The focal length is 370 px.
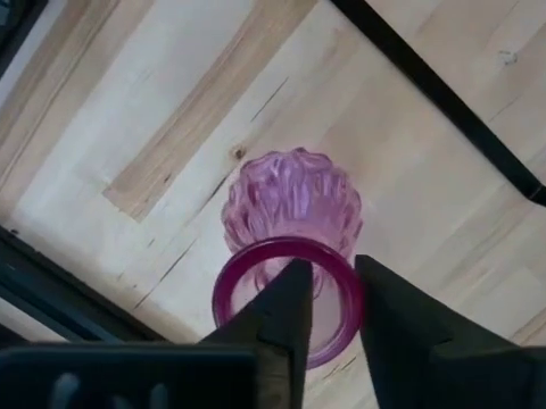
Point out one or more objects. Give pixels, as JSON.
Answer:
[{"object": "small pink vase", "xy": [291, 232]}]

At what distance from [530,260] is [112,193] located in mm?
234

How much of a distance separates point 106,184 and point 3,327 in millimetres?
111

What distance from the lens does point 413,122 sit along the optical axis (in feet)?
0.59

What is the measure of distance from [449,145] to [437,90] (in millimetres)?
29

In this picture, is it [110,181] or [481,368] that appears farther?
[110,181]

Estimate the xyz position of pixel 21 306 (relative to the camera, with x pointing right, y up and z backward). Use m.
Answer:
(-0.130, -0.053, -0.200)

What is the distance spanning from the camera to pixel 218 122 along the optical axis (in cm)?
18.8

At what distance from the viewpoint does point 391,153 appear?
0.610 ft

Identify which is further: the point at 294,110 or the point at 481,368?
the point at 294,110

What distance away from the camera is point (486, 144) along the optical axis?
0.18 m

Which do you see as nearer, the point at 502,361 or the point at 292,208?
the point at 502,361

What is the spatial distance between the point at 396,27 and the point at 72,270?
0.703ft

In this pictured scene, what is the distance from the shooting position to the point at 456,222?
0.19 m

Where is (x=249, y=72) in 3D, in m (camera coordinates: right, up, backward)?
(-0.011, 0.064, -0.180)

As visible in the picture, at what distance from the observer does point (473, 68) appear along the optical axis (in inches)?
6.79

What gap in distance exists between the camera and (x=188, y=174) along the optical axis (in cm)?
19.6

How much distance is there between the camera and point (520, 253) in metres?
0.20
